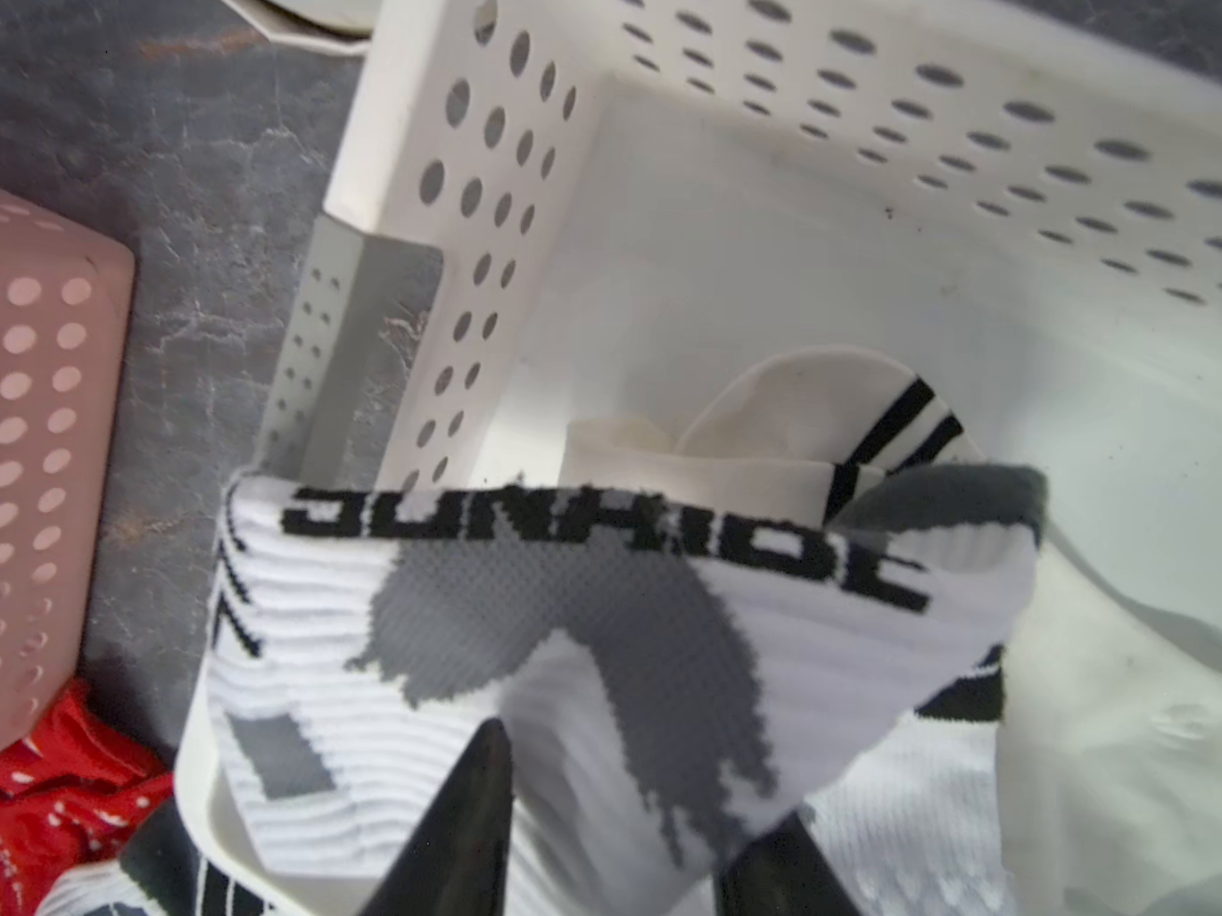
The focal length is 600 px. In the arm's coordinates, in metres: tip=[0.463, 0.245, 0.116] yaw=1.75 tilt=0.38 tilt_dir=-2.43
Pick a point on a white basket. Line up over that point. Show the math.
White basket: at (950, 127)
Going straight down, the gripper lands at: (607, 759)
Error right in the picture ≈ 0.056 m
Error up in the picture ≈ 0.099 m
Picture right, in the arm's axes = (cos(yaw), sin(yaw)) = (cos(1.75), sin(1.75)) = (-0.178, 0.984)
Picture up, in the arm's axes = (-sin(yaw), cos(yaw)) = (-0.984, -0.178)
Move = error right × picture right + error up × picture up = 0.056 × (-0.178, 0.984) + 0.099 × (-0.984, -0.178) = (-0.107, 0.037) m
Target = tip + move = (0.463, 0.245) + (-0.107, 0.037) = (0.356, 0.282) m
Length of the move = √((-0.107)² + 0.037²) = 0.113 m
Lined up to begin with (within 0.02 m)? 0.113 ≥ 0.02, so no
